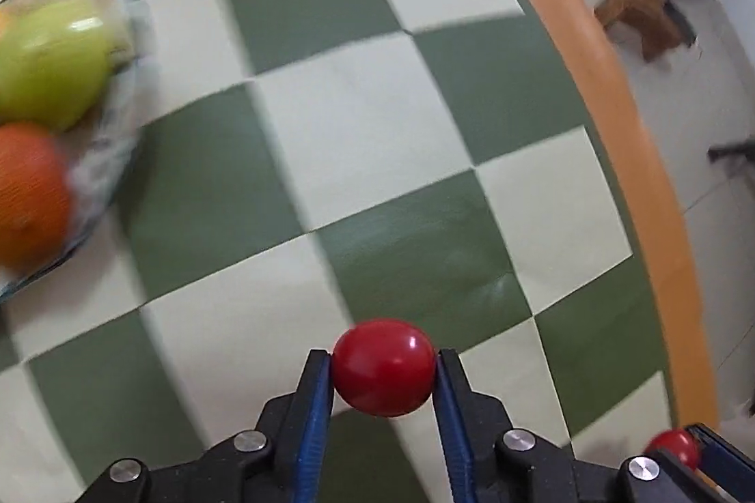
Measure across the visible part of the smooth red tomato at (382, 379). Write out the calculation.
Actual span ≈ 2.9 cm
Opposite edges: (381, 417), (386, 318)
Span in pixels = sqrt((386 - 381)^2 + (417 - 318)^2) = 99 px
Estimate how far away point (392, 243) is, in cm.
17.9
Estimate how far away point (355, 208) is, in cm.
17.7
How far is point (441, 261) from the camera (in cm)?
18.3
